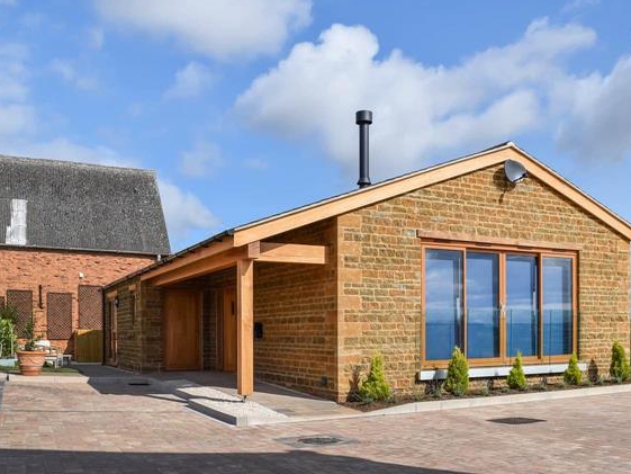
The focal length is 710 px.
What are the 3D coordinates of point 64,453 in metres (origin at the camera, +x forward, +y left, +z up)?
(8.03, 2.86, -2.46)

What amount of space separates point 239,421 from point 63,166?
25.4m

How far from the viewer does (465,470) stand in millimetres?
7284

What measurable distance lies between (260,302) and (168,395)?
2.68m

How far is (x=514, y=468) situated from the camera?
734cm

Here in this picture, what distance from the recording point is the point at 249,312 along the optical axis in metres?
11.8

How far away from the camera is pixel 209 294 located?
19.0m

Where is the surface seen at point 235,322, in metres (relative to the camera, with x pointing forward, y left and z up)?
(17.56, 1.98, -2.12)

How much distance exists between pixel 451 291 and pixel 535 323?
2.31 meters

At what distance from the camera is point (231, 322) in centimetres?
1794

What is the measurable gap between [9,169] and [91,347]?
33.4 feet

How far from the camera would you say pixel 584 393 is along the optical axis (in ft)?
46.2

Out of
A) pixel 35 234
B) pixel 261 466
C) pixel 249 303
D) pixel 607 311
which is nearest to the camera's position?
pixel 261 466

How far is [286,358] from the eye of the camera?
45.3 ft

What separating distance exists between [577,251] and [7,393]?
483 inches

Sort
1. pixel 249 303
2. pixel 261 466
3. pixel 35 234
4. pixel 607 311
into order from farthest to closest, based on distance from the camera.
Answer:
pixel 35 234 > pixel 607 311 > pixel 249 303 > pixel 261 466

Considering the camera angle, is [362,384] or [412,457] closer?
[412,457]

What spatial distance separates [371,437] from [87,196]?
2561 cm

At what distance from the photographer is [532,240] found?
14.7 m

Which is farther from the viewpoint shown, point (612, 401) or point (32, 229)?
point (32, 229)

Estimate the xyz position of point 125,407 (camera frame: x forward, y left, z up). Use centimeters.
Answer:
(1238, 333, -298)

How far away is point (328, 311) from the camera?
1239 cm

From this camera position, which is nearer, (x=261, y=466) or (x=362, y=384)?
(x=261, y=466)
